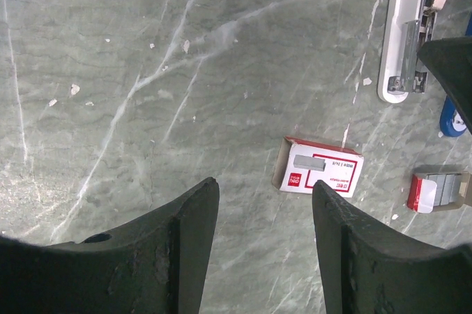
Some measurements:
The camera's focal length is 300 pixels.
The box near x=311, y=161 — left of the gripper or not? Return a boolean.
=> False
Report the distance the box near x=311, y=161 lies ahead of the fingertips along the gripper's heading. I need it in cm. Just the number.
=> 5.5
